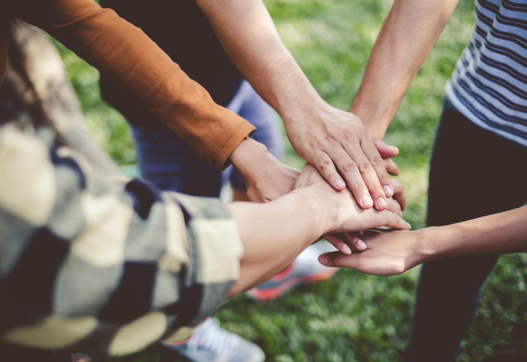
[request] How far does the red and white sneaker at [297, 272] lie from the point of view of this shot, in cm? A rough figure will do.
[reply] ~92 cm
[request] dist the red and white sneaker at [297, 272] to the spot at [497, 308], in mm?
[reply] ~436 mm
